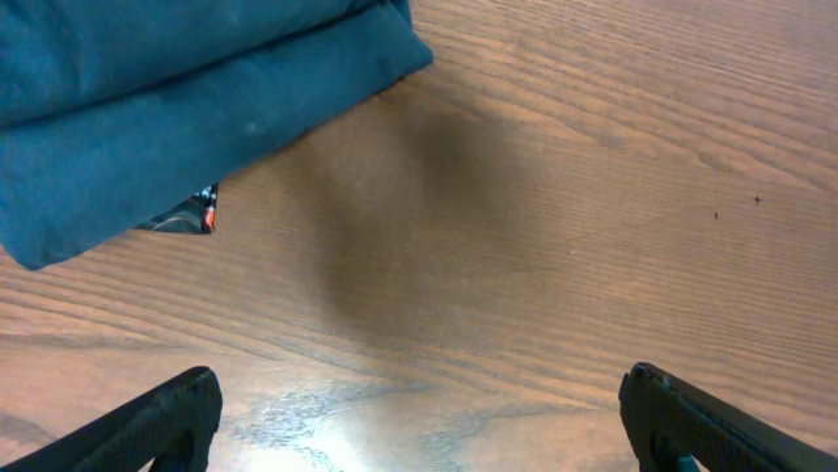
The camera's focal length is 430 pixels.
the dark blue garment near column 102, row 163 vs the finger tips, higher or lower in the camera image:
higher
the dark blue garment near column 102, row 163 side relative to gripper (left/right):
left
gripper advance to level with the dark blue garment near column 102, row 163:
11.2 centimetres
